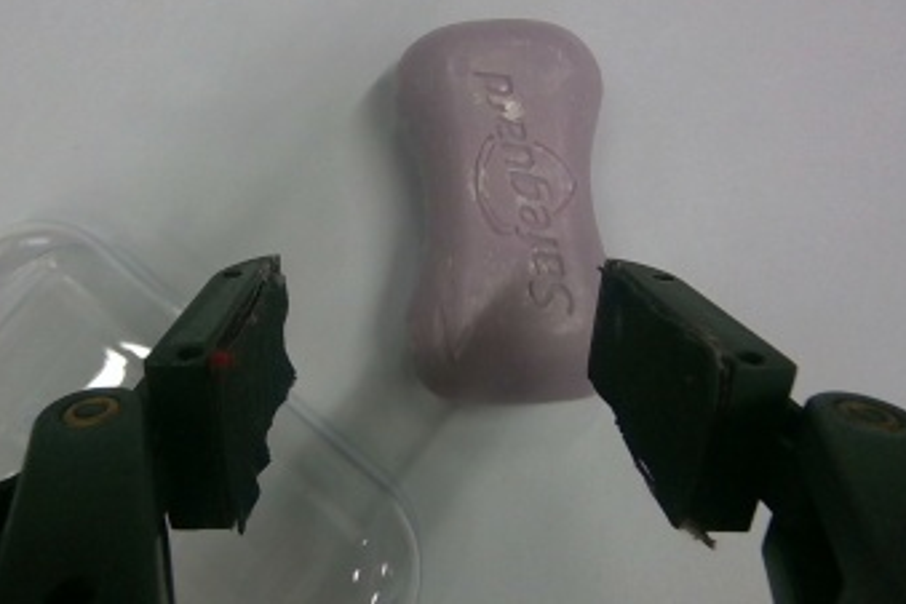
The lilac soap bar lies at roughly 13.4cm from the camera.
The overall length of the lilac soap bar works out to 8.9cm.
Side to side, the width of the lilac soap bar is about 3.7cm.
